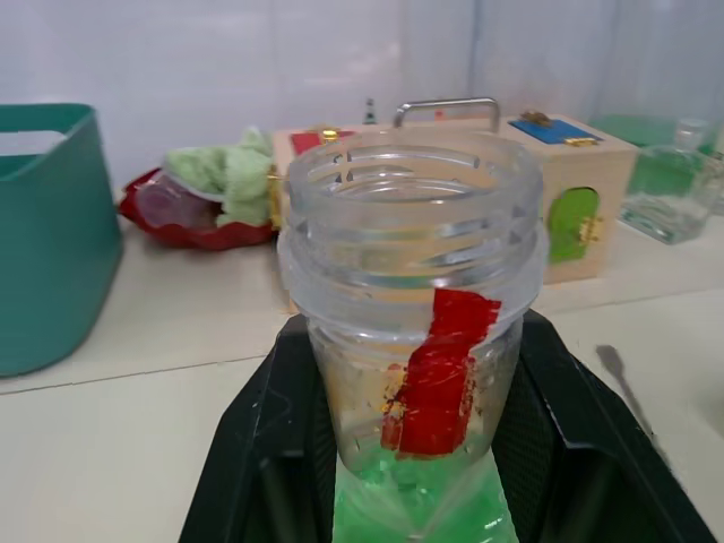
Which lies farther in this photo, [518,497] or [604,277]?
[604,277]

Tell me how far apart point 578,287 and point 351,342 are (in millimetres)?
416

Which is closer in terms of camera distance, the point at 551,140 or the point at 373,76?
the point at 551,140

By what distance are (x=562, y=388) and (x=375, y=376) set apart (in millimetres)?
27

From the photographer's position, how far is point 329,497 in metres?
0.070

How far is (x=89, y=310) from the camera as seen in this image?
1.195ft

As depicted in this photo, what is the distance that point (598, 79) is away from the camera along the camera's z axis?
0.501 metres

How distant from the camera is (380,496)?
0.253 feet

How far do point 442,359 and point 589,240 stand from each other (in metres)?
0.400

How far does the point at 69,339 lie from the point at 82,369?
2.6 centimetres

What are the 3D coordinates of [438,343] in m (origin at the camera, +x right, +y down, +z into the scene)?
(0.010, 0.009, 0.058)

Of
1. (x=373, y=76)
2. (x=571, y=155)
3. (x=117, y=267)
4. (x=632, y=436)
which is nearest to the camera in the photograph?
(x=632, y=436)

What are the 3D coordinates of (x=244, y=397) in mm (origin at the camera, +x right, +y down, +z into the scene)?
(-17, 18, 66)

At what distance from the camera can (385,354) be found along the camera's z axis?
61 mm

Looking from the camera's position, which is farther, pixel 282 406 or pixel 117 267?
pixel 117 267

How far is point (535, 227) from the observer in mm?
63

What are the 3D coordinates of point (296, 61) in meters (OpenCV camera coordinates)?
(-0.083, -0.268, 0.566)

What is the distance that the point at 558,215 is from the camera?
379 millimetres

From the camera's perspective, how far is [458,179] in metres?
0.076

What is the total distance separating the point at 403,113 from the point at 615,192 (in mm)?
196

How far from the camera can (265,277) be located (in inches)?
17.25

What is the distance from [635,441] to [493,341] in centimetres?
2.2

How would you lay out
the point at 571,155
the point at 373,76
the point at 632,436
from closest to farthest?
the point at 632,436 → the point at 571,155 → the point at 373,76
